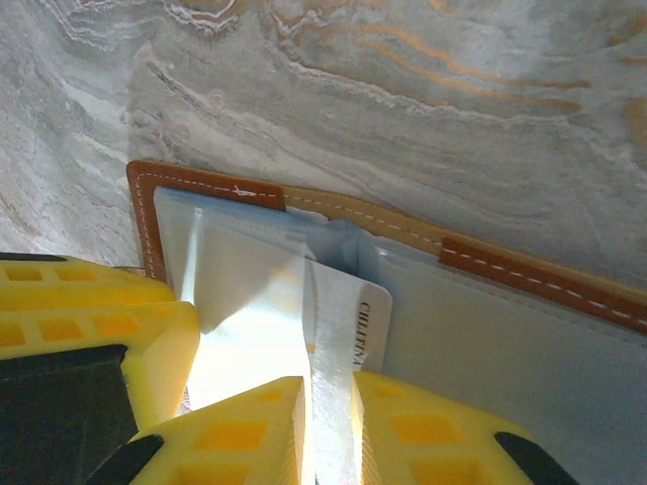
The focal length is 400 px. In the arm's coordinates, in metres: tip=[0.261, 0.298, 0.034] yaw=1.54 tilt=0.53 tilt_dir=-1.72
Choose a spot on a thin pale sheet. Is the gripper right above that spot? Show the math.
Thin pale sheet: pixel (326, 404)
Spot straight below the gripper: (338, 380)
Error right in the image ≈ -0.005 m
Error up in the image ≈ -0.009 m
Image right, in the arm's axes = (cos(yaw), sin(yaw)) = (cos(1.54), sin(1.54)) = (0.031, 1.000)
Image up, in the arm's axes = (-sin(yaw), cos(yaw)) = (-1.000, 0.031)
Move = error right × image right + error up × image up = -0.005 × (0.031, 1.000) + (-0.009) × (-1.000, 0.031) = (0.009, -0.005) m
Goal = tip + move = (0.261, 0.298) + (0.009, -0.005) = (0.270, 0.293) m
Distance to move = √(0.009² + (-0.005)²) = 0.010 m
Lined up (within 0.02 m)? 0.010 < 0.02, so yes
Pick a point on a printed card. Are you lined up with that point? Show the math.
Printed card: pixel (362, 323)
Spot straight below the gripper: (338, 380)
Error right in the image ≈ 0.005 m
Error up in the image ≈ 0.018 m
Image right, in the arm's axes = (cos(yaw), sin(yaw)) = (cos(1.54), sin(1.54)) = (0.031, 1.000)
Image up, in the arm's axes = (-sin(yaw), cos(yaw)) = (-1.000, 0.031)
Move = error right × image right + error up × image up = 0.005 × (0.031, 1.000) + 0.018 × (-1.000, 0.031) = (-0.018, 0.006) m
Goal = tip + move = (0.261, 0.298) + (-0.018, 0.006) = (0.243, 0.304) m
Distance to move = √((-0.018)² + 0.006²) = 0.019 m
Lined up (within 0.02 m)? 0.019 < 0.02, so yes
